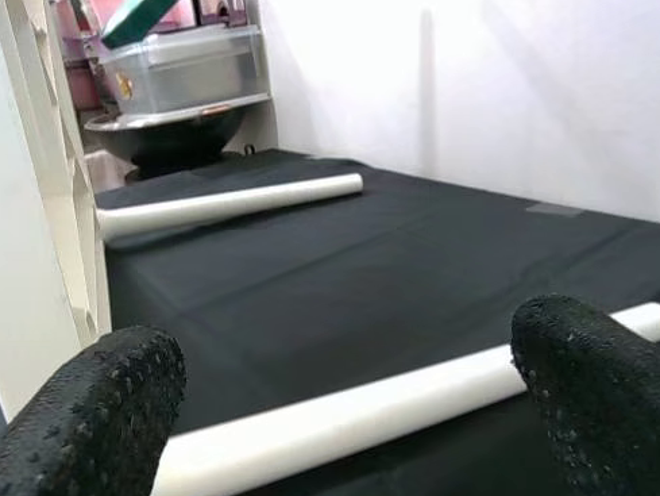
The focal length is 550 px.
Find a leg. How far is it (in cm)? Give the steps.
Position in the image: (350, 418)
Endpoints: (312, 400), (334, 460)
Size in the image = sqrt((334 - 312)^2 + (460 - 400)^2) = 64 px
Actual size ≈ 3.2 cm
Distance from the camera = focal length * actual size / size in the image = 550 * 3.2 / 64 = 27.5 cm
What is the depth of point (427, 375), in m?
0.306
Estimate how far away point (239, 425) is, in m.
0.275
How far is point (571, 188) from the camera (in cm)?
64.5
